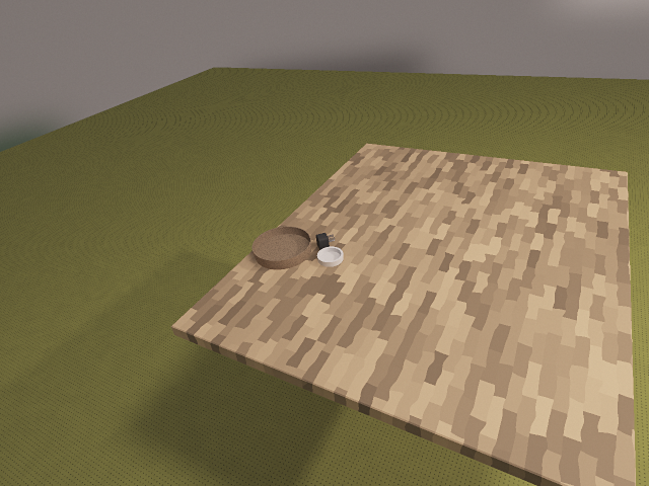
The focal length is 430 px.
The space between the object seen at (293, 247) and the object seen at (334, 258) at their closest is 2 cm.
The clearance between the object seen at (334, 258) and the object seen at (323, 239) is 1 cm.
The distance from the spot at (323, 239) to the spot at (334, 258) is 6 cm.
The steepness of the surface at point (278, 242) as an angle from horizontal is 0°.
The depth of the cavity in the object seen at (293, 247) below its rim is 2 cm.
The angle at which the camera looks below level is 35°.
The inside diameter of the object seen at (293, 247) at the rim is 15 cm.
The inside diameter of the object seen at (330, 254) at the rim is 5 cm.
